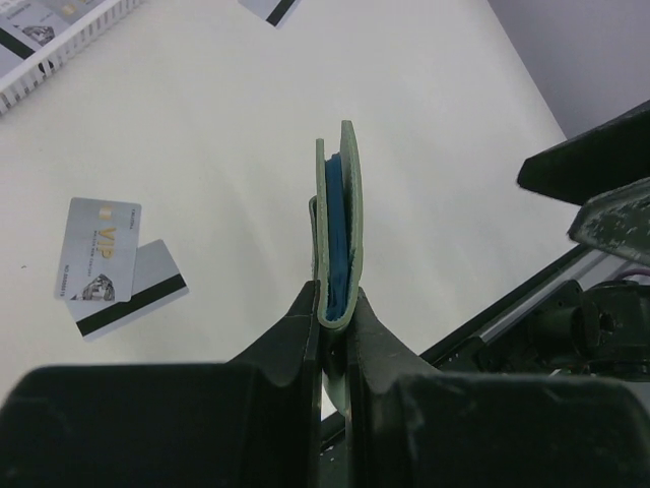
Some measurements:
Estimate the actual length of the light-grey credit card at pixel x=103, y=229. around 0.084 m
